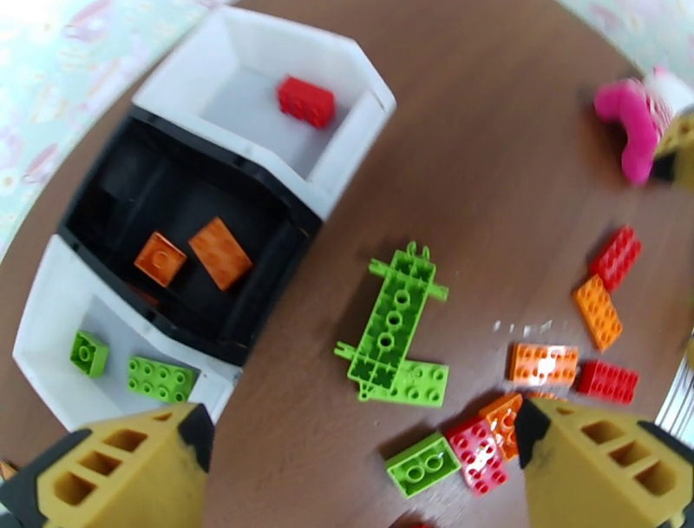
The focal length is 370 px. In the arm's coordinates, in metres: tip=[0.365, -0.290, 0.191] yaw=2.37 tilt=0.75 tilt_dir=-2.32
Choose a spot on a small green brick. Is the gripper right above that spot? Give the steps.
Small green brick: pixel (429, 460)
Going straight down, the gripper lands at: (360, 385)
Error right in the image ~ 0.053 m
Error up in the image ~ -0.066 m
Image right, in the arm's axes = (cos(yaw), sin(yaw)) = (cos(2.37), sin(2.37)) = (-0.717, 0.697)
Image up, in the arm's axes = (-sin(yaw), cos(yaw)) = (-0.697, -0.717)
Move = error right * image right + error up * image up = 0.053 * (-0.717, 0.697) + (-0.066) * (-0.697, -0.717) = (0.008, 0.084) m
New position = tip + move = (0.365, -0.290) + (0.008, 0.084) = (0.373, -0.206) m
Distance to move = sqrt(0.008**2 + 0.084**2) = 0.084 m
Lined up (within 0.02 m)? 0.084 >= 0.02, so no
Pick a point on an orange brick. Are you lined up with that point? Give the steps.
Orange brick: pixel (215, 246)
Going straight down, the gripper lands at: (360, 385)
Error right in the image ~ -0.107 m
Error up in the image ~ 0.097 m
Image right, in the arm's axes = (cos(yaw), sin(yaw)) = (cos(2.37), sin(2.37)) = (-0.717, 0.697)
Image up, in the arm's axes = (-sin(yaw), cos(yaw)) = (-0.697, -0.717)
Move = error right * image right + error up * image up = -0.107 * (-0.717, 0.697) + 0.097 * (-0.697, -0.717) = (0.009, -0.144) m
New position = tip + move = (0.365, -0.290) + (0.009, -0.144) = (0.374, -0.434) m
Distance to move = sqrt(0.009**2 + (-0.144)**2) = 0.144 m
Lined up (within 0.02 m)? 0.144 >= 0.02, so no
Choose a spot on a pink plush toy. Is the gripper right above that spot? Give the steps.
Pink plush toy: pixel (615, 97)
Going straight down, the gripper lands at: (360, 385)
Error right in the image ~ 0.286 m
Error up in the image ~ 0.263 m
Image right, in the arm's axes = (cos(yaw), sin(yaw)) = (cos(2.37), sin(2.37)) = (-0.717, 0.697)
Image up, in the arm's axes = (-sin(yaw), cos(yaw)) = (-0.697, -0.717)
Move = error right * image right + error up * image up = 0.286 * (-0.717, 0.697) + 0.263 * (-0.697, -0.717) = (-0.388, 0.011) m
New position = tip + move = (0.365, -0.290) + (-0.388, 0.011) = (-0.023, -0.279) m
Distance to move = sqrt((-0.388)**2 + 0.011**2) = 0.388 m
Lined up (within 0.02 m)? 0.388 >= 0.02, so no
